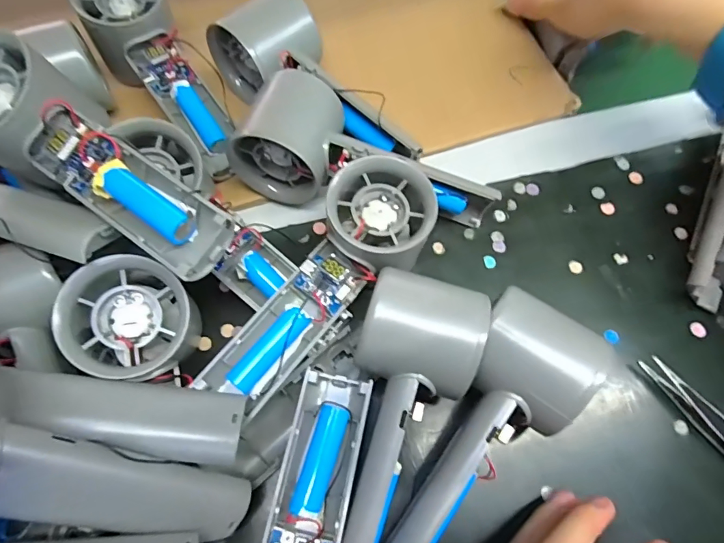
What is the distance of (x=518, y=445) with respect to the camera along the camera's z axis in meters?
0.235

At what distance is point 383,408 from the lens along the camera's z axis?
21.1cm

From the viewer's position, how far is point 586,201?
29.6cm

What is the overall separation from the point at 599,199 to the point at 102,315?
0.305m

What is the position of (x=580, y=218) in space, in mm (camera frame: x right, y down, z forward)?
(143, -34, 291)

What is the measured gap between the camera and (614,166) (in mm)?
307

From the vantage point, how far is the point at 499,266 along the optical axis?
27.7 centimetres

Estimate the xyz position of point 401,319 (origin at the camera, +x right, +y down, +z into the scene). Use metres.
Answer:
(0.019, 0.023, 0.204)

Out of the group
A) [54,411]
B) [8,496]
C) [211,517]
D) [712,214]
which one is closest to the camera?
[8,496]

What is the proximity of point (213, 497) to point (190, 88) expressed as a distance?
0.248 m

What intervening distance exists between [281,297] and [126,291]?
0.075 metres

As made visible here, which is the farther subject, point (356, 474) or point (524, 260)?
point (524, 260)

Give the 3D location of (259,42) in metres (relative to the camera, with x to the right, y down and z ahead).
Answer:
(-0.063, -0.140, 0.274)

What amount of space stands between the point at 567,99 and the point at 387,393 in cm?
25.0

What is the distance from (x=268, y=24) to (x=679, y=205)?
290 mm

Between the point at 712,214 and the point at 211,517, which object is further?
the point at 712,214

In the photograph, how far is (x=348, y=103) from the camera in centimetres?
27.7

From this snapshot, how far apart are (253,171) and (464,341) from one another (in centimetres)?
16.5

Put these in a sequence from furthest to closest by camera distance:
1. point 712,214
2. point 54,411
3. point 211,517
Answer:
point 712,214, point 211,517, point 54,411

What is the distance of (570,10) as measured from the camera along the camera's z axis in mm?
296

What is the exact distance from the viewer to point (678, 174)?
305mm

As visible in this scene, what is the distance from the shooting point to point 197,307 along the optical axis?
256 mm
